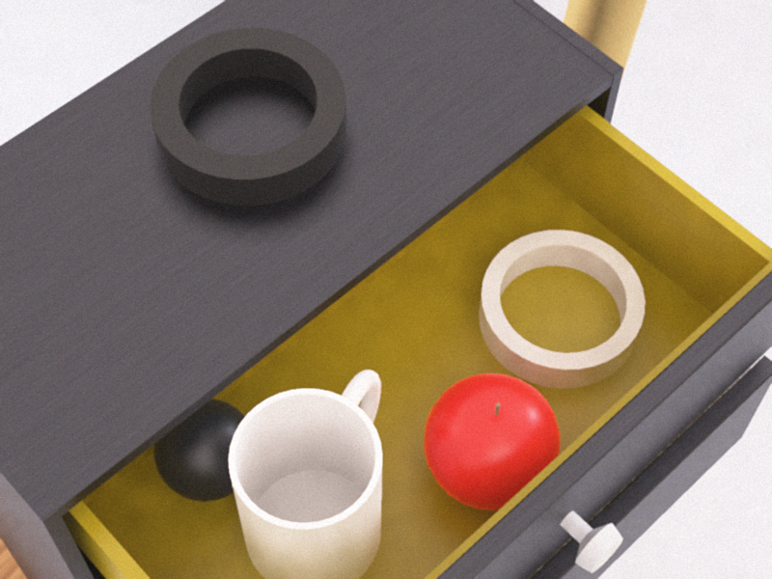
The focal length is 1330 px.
Give the depth of the spot at column 16, row 398 relative to the camera. I need it in millimeters. Return JSON.

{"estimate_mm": 663}

Distance between the ball located at column 200, row 453 and the mug located at column 310, row 482 please
I need it in millimeters. Return JSON.

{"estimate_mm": 75}

What's the distance from my viewpoint to the mug located at column 310, row 482, in millimeters? Return JSON.

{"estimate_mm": 755}

